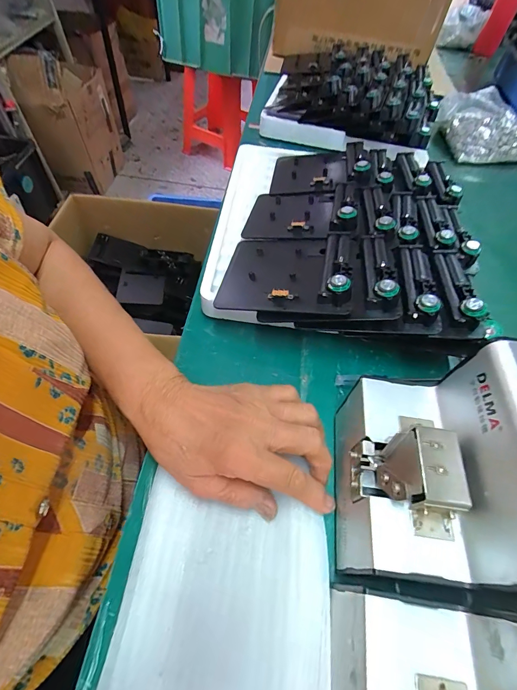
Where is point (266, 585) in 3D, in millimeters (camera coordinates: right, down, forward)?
(6, 170, 239)

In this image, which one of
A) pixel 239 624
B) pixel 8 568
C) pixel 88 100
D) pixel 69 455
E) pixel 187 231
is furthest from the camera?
pixel 88 100

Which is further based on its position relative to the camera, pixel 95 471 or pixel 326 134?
pixel 326 134

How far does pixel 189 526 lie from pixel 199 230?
0.804 m

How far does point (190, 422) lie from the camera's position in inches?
10.00

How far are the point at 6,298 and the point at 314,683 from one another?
307mm

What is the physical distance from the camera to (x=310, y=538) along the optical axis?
0.829 feet

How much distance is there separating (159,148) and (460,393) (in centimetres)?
220.4

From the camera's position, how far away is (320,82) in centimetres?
64.1

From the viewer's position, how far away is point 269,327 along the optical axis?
37.4cm

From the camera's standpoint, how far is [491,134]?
67.8 cm

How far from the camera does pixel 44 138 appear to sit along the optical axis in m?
1.390

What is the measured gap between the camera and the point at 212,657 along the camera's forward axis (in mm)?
217

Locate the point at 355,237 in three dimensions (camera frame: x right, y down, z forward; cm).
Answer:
(10.7, -11.8, 37.3)

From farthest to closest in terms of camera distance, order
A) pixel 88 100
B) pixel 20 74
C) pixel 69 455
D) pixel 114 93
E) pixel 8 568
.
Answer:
pixel 114 93 > pixel 88 100 > pixel 20 74 > pixel 69 455 > pixel 8 568

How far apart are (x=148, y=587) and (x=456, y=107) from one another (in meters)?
1.047

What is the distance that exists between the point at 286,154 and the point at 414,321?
369mm

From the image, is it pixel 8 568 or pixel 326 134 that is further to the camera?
pixel 326 134

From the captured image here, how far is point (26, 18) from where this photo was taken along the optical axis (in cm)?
128.3

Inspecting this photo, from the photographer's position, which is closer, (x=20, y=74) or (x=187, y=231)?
(x=187, y=231)

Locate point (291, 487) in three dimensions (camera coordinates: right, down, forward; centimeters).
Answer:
(2.4, 10.4, 24.6)

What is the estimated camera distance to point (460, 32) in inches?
50.39

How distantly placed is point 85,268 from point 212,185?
163.1 cm
